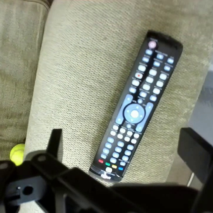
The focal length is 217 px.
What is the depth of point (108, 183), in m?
0.322
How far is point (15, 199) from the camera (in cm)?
11.3
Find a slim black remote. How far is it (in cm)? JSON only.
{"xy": [136, 106], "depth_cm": 28.0}
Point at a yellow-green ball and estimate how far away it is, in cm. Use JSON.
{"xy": [16, 153], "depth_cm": 60.9}
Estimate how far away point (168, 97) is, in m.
0.305
